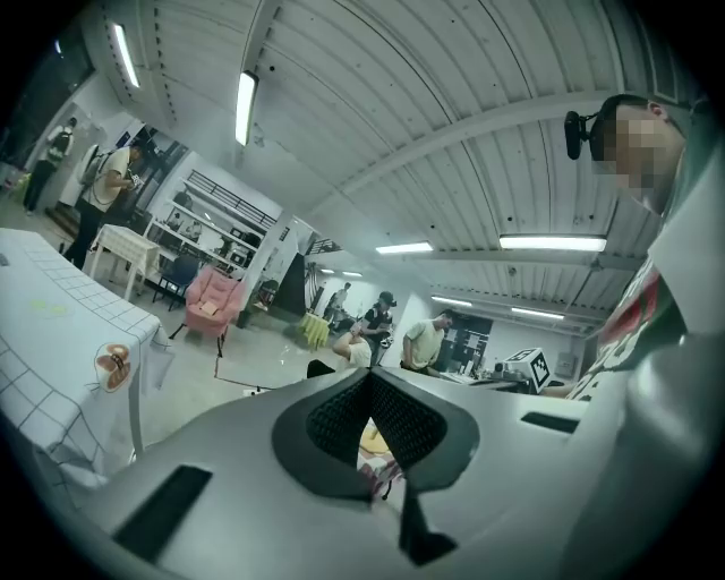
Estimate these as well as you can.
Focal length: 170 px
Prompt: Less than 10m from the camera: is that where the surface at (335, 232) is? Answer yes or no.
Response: Yes

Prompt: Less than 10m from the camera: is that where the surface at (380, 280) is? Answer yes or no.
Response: Yes

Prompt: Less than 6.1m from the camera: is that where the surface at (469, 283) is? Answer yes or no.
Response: Yes

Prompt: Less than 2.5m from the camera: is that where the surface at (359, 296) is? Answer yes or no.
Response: No

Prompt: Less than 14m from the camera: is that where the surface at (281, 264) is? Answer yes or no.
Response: Yes

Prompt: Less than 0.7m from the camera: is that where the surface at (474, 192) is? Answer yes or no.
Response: No

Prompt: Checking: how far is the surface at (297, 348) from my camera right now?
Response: Estimated at 3.28m.

